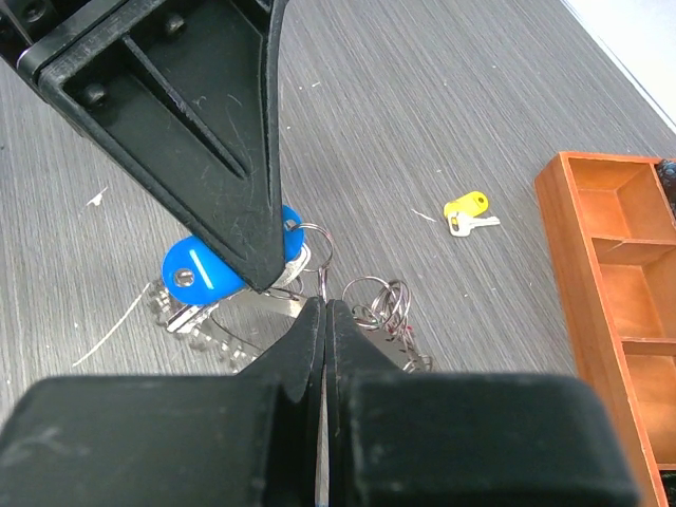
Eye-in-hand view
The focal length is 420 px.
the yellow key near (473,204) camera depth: 395 mm
